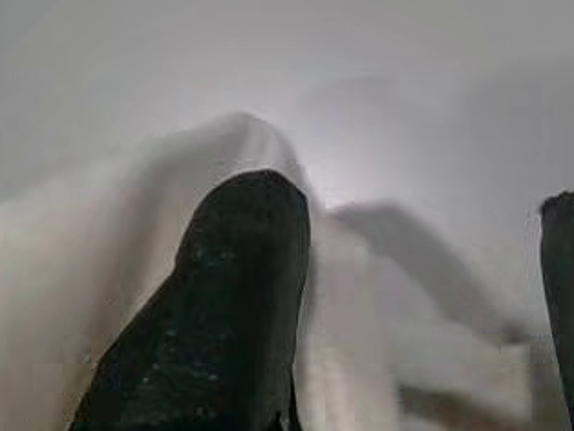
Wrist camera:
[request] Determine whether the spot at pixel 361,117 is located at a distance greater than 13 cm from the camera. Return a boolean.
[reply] true
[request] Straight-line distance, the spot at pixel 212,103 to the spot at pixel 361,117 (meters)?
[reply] 0.047 m
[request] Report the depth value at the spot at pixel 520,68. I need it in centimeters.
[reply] 14.9 cm from the camera.
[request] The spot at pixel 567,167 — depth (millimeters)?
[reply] The depth is 134 mm.
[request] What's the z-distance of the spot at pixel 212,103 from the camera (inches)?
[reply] Maybe 7.8 in.
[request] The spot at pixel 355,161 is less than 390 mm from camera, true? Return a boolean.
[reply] true
